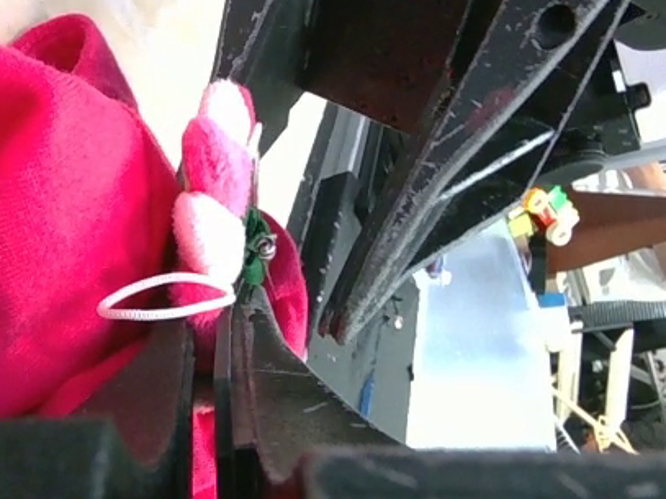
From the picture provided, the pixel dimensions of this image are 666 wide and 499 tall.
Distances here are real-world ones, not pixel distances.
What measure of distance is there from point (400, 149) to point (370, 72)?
0.270 meters

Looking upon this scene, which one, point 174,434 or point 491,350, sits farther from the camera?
point 491,350

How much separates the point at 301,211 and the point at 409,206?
20.1cm

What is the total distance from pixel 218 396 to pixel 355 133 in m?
0.357

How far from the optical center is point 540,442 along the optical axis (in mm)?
818

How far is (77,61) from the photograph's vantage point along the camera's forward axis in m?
0.172

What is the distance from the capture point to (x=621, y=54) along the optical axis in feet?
1.330

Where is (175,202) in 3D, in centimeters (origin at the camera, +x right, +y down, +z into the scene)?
(-2.8, -0.9, 12.5)

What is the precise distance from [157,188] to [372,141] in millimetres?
341

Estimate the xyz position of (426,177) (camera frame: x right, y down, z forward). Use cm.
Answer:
(1.9, -1.6, 15.7)

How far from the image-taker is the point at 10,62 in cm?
9.6

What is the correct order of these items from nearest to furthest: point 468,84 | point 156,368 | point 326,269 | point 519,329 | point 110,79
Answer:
point 156,368 < point 468,84 < point 110,79 < point 326,269 < point 519,329

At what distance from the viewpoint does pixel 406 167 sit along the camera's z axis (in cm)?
16.0

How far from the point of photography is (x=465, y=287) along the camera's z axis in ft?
2.054

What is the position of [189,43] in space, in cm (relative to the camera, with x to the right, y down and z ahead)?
(-5.8, -8.4, 27.8)

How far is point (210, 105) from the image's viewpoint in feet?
0.437

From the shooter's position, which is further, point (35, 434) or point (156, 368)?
point (156, 368)

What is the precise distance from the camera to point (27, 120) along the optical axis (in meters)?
0.095

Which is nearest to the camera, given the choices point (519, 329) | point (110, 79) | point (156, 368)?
point (156, 368)

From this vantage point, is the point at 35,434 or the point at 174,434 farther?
the point at 174,434

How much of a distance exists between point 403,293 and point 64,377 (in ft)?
1.157

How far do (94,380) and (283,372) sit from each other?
0.029 metres

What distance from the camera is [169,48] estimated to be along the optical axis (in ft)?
0.862
